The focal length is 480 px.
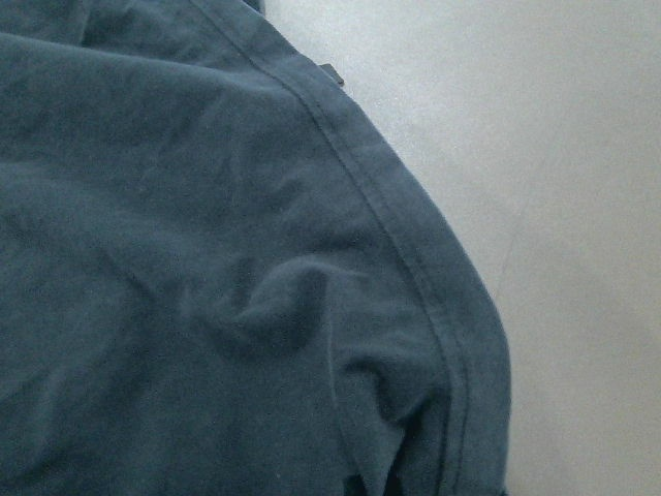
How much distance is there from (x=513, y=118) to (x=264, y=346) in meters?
0.170

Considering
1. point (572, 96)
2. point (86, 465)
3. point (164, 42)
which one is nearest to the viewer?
point (86, 465)

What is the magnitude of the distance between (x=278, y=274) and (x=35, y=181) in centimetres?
13.8

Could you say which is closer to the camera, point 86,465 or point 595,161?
point 86,465

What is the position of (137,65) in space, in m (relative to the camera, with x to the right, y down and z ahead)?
(-0.098, -0.092, 0.241)

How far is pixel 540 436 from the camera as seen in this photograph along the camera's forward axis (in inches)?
7.57

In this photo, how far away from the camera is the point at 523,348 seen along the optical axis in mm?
205

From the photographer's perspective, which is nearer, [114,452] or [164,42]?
[114,452]

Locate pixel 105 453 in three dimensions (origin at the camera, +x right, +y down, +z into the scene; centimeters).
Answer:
(-9.2, 8.4, 19.4)

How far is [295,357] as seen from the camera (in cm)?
19.8

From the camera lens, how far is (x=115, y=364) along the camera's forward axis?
0.673ft

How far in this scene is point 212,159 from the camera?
9.10 inches

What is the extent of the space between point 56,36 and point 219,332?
225 mm

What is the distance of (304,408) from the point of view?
0.193 metres

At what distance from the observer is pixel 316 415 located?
0.191 meters

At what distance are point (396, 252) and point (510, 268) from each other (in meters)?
0.058

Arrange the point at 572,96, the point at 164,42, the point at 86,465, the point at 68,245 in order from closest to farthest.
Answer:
1. the point at 86,465
2. the point at 68,245
3. the point at 572,96
4. the point at 164,42

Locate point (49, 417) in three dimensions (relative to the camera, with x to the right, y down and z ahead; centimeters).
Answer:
(-11.8, 7.2, 19.8)

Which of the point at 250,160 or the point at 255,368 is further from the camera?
the point at 250,160

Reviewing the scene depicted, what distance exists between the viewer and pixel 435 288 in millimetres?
196

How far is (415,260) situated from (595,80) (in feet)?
0.489

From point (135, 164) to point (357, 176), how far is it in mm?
114

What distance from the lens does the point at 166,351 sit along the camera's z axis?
0.206 meters
